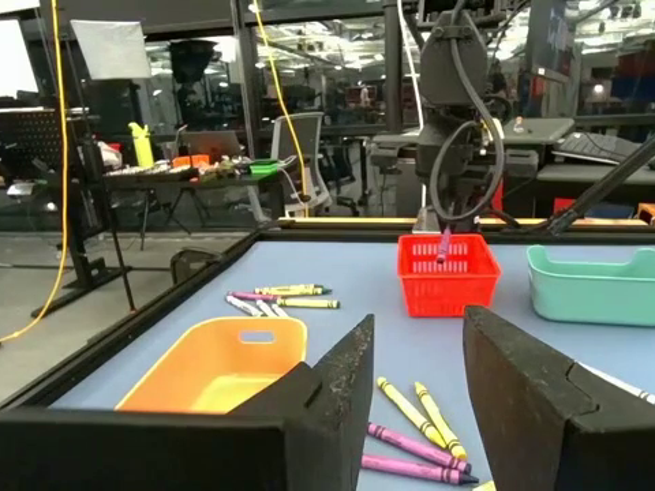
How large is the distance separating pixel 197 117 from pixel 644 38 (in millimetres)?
3453

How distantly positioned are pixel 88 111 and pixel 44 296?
140.6cm

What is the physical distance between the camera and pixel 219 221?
12.130 ft

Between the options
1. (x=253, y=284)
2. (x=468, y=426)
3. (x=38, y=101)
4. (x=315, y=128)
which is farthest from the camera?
(x=315, y=128)

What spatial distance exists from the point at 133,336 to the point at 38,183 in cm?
222.7

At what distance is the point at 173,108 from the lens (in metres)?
3.723

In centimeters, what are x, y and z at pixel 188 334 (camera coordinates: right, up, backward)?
(-11.6, -7.6, -38.4)

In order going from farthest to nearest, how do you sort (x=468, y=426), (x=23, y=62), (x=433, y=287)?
(x=23, y=62)
(x=433, y=287)
(x=468, y=426)

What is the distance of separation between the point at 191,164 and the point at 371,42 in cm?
191.3

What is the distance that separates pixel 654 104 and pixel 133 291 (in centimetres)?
385.9

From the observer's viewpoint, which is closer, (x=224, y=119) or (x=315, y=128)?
(x=315, y=128)

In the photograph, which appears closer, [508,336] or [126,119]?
[508,336]

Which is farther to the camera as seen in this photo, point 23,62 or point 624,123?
point 23,62

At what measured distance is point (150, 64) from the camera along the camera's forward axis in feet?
11.318

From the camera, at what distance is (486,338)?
3.31 inches

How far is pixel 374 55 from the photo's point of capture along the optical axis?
3.470 m

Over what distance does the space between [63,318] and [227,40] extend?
2.331m

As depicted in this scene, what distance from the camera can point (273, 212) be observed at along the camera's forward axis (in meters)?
2.547

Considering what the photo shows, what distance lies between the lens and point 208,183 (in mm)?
2186

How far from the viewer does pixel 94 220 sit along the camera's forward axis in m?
3.049

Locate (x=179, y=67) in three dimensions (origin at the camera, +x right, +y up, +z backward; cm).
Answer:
(-116.5, 141.5, -363.2)

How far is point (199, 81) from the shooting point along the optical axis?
11.937 ft

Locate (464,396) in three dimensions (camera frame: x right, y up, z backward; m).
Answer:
(0.116, -0.127, -0.361)
